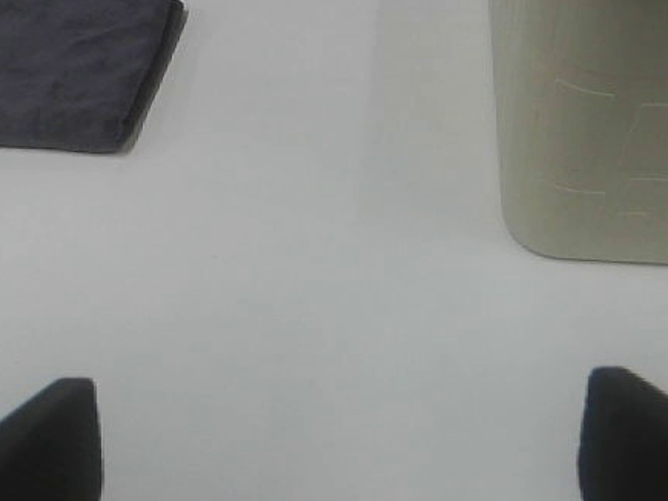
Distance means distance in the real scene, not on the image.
The straight-line distance between the spot at pixel column 217, row 243 and the spot at pixel column 346, row 3 is 10.0 in.
Checking the spot at pixel column 346, row 3 against the spot at pixel column 217, row 243, the one with less depth is the spot at pixel column 217, row 243.
The distance from the camera to the spot at pixel column 195, row 179 is 19.3 in.
Looking at the spot at pixel column 266, row 220 and the spot at pixel column 559, row 19, what sits nearer the lens is the spot at pixel column 559, row 19.
